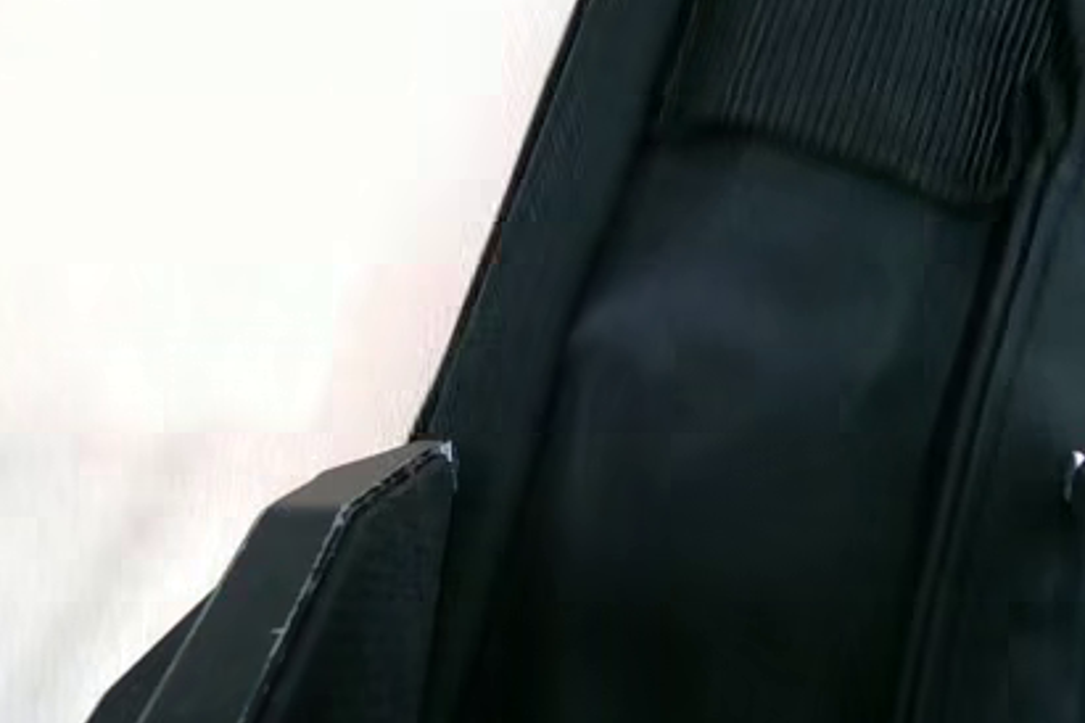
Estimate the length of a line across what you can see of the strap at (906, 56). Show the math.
Actual span ~ 4.0 cm
Opposite edges: (695, 4), (1044, 91)
Span in the image = sqrt((1044 - 695)**2 + (91 - 4)**2) = 360 px
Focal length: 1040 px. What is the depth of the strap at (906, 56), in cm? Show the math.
Depth = focal length * actual span / span in the image = 1040 * 4.0 / 360 = 11.6 cm
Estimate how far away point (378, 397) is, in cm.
10.9
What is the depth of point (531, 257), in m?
0.102
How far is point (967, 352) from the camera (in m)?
0.107
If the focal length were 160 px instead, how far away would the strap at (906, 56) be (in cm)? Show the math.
Depth = focal length * actual span / span in the image = 160 * 4.0 / 360 = 1.8 cm
